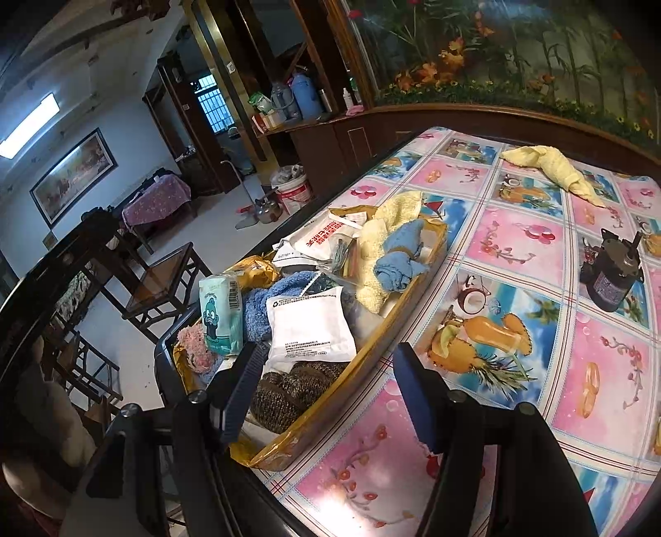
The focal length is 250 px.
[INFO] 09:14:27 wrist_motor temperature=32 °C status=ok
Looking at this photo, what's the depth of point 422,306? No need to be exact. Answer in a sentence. I'd say 24 centimetres.
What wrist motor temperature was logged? The logged wrist motor temperature was 32 °C.
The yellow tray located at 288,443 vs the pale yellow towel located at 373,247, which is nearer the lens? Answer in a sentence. Pretty sure it's the yellow tray.
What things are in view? A patterned tablecloth on a table, a box of cloths and packets, a yellow towel, a dark container, wooden chairs, a bucket and a framed picture.
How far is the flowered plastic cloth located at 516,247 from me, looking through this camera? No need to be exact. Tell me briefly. Around 24 centimetres.
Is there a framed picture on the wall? Yes, there is.
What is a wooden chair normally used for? Sitting on.
